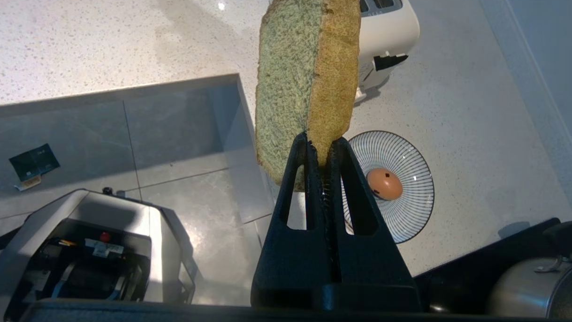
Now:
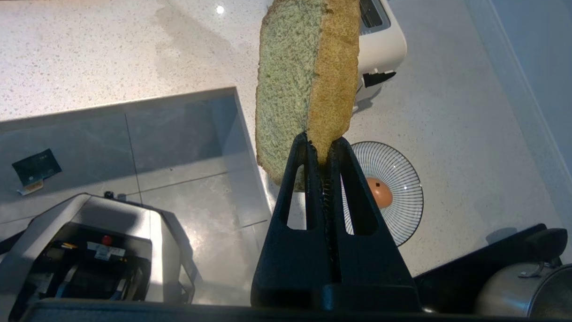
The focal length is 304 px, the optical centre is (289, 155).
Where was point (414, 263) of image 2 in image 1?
[424, 258]
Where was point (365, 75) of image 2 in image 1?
[376, 57]
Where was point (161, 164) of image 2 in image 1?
[161, 160]
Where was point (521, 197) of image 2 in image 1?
[533, 190]
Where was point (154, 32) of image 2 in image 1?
[153, 16]
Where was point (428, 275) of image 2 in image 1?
[438, 271]
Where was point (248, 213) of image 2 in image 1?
[250, 209]
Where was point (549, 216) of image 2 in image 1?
[563, 210]
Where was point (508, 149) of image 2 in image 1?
[520, 141]
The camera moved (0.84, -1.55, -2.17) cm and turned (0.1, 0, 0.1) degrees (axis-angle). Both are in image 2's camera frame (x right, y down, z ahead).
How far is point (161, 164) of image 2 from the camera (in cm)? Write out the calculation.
In image 1: (161, 160)
Lens distortion: small
With the camera's turn undone = (161, 160) rotated by (-0.1, 0, -0.1) degrees = (161, 161)
Parallax in y = 161 - 164 = -3 px, too small to triangulate
Depth ≈ 128.6 cm
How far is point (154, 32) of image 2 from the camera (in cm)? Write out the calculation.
In image 1: (153, 16)
Lens distortion: small
With the camera's turn undone = (153, 16) rotated by (-0.1, 0, -0.1) degrees = (153, 17)
Parallax in y = 17 - 32 = -15 px
Pixels from centre = 17 - 155 = -138 px
Depth = (focal length * move down - pixels from centre * move ahead) / parallax = (304 * (-1.55) - (-138) * (-2.17)) / (-15) = (-471.2 - 299.46) / (-15) = -770.66 / (-15) = 51.4 cm
